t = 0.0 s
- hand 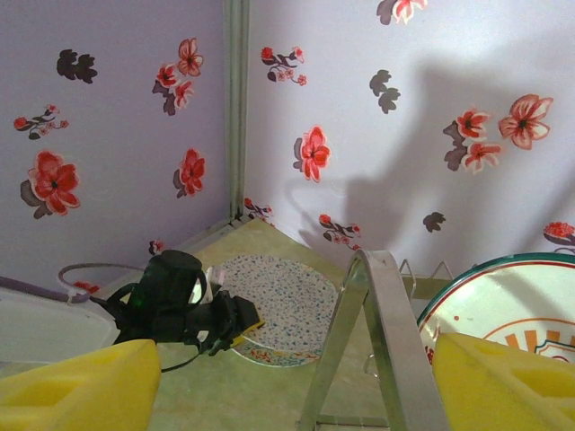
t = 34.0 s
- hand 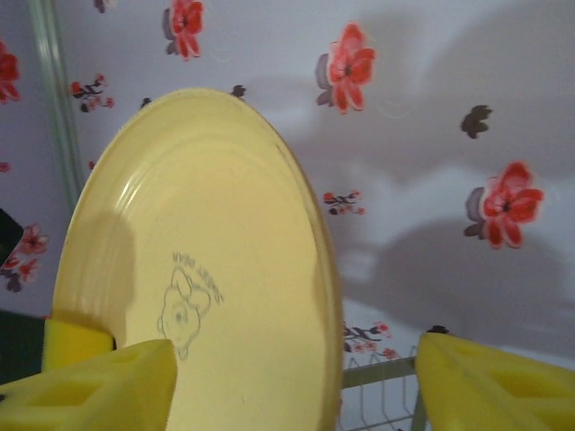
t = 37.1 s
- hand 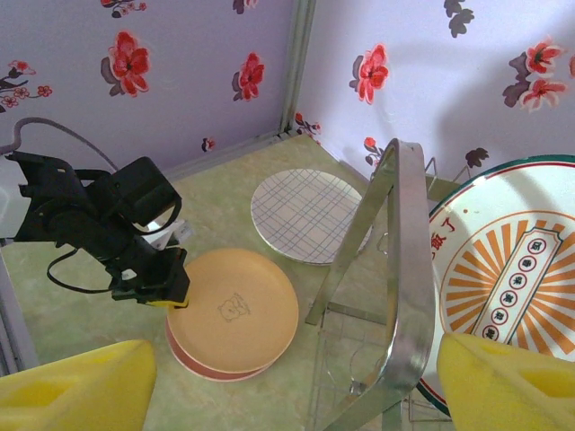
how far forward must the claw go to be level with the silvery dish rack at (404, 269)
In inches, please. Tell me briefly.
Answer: About 3.6 inches.
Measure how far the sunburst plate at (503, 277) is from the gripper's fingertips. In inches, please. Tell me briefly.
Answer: About 7.9 inches.
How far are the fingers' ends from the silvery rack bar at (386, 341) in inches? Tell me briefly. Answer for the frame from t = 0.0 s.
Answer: Something like 4.1 inches.
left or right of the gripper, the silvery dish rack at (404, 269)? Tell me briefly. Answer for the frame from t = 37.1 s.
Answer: Right for the silvery dish rack at (404, 269).
